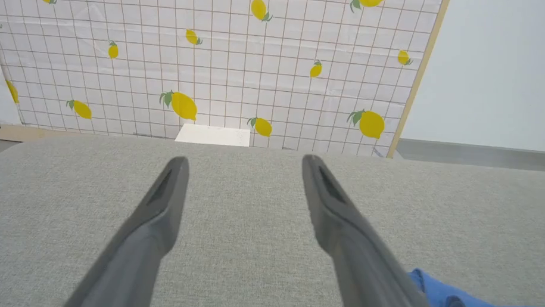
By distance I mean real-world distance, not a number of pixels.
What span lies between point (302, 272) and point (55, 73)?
97.4cm

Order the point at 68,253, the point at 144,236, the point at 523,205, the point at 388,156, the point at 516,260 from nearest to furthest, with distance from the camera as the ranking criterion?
the point at 144,236
the point at 68,253
the point at 516,260
the point at 523,205
the point at 388,156

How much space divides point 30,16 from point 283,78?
75.9 cm

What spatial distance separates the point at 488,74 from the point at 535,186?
841 mm

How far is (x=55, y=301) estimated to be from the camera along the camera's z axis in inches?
7.37

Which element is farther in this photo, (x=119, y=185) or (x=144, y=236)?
(x=119, y=185)

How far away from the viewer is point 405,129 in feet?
3.928

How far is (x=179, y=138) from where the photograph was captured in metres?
0.846

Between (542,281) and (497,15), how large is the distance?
103.9 cm

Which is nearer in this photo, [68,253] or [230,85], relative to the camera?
[68,253]

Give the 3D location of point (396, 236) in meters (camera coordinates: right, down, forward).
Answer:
(0.117, 0.079, 0.294)

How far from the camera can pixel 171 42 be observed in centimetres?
79.2

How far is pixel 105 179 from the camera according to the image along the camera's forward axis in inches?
12.20

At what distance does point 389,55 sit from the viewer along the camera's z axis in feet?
2.784

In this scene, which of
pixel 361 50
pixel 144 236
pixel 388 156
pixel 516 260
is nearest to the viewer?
pixel 144 236

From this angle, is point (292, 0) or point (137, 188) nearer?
point (137, 188)

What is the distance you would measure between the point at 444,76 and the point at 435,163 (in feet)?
2.561

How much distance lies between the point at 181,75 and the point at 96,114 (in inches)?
13.16

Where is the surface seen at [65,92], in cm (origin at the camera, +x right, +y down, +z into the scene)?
(-67.0, -19.8, 85.3)

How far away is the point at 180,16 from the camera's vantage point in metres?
0.758

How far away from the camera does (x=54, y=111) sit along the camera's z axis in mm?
885

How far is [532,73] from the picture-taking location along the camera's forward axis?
1105 mm

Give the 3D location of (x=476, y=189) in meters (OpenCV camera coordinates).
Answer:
(0.260, 0.046, 0.401)
